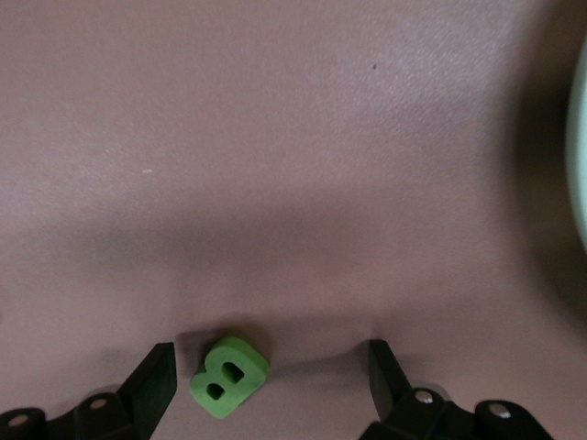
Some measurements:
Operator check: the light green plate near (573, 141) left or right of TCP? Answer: right
